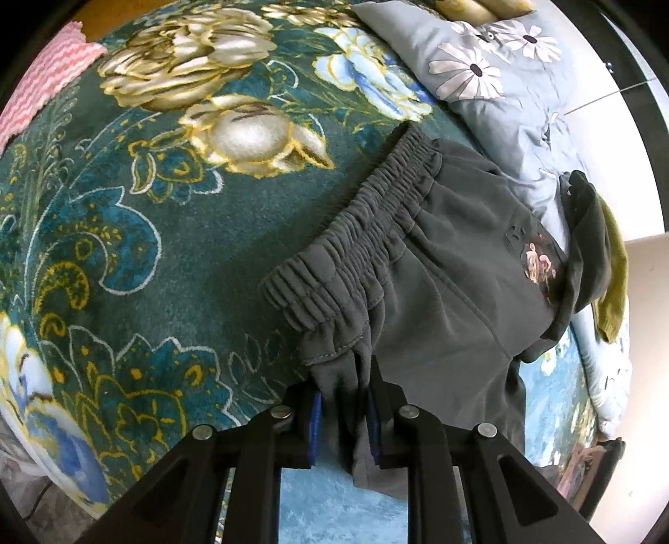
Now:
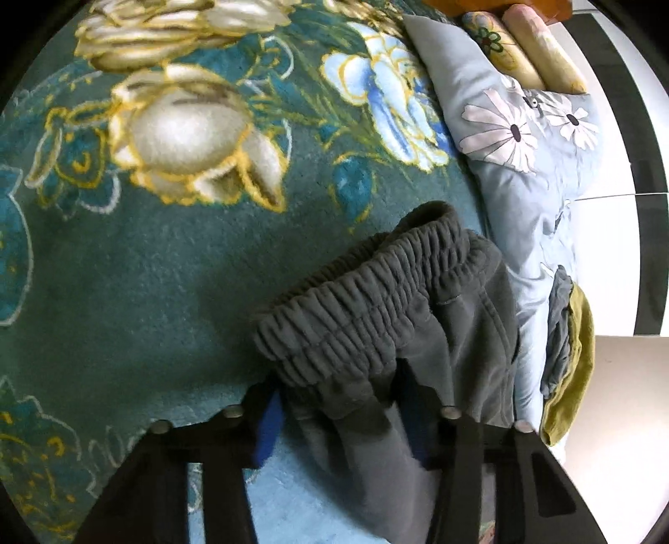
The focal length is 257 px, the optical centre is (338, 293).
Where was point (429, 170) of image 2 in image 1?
[419, 120]
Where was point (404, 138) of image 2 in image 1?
[393, 103]
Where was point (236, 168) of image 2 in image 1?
[295, 149]
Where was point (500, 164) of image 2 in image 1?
[471, 98]
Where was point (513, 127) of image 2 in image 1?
[472, 66]
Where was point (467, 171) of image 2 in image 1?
[450, 113]
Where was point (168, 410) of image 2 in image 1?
hidden
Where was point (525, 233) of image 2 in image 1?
[513, 146]
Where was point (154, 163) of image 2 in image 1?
[239, 158]
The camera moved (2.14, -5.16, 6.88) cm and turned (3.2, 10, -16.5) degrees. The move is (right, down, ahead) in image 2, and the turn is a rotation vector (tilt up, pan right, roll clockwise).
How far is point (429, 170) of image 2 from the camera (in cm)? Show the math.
Match in image 1: (419, 120)
Lens distortion: too large to triangulate
Depth by eye ≈ 22.2 cm
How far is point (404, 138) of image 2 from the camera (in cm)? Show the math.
Match in image 1: (393, 103)
Lens distortion: too large to triangulate
Depth by eye ≈ 20.5 cm
